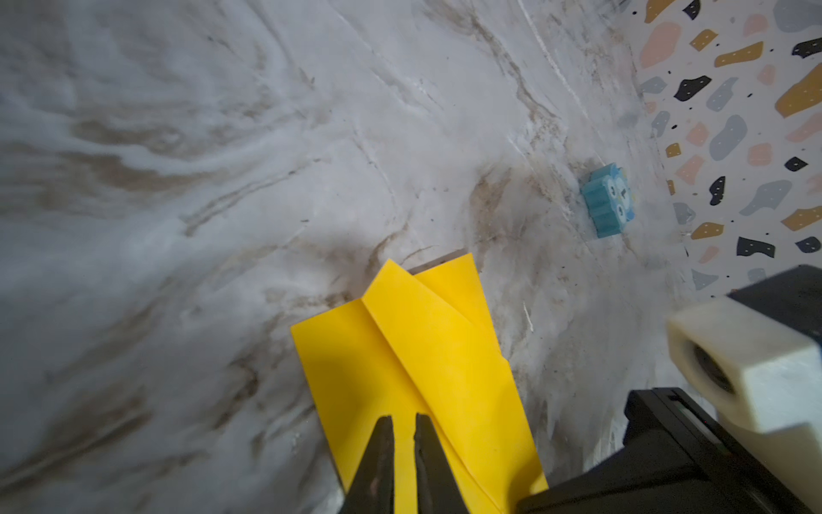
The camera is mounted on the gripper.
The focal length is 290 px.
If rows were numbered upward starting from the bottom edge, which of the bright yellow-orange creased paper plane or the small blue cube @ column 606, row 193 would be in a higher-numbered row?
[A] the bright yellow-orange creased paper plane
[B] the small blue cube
B
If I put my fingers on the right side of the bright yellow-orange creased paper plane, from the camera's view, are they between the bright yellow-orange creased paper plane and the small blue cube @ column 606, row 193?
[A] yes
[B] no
A
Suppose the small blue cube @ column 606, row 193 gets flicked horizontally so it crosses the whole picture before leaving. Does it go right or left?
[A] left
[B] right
A
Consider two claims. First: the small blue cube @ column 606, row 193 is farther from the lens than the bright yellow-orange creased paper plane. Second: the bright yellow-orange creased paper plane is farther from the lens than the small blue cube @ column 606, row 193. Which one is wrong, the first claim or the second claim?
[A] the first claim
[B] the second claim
B
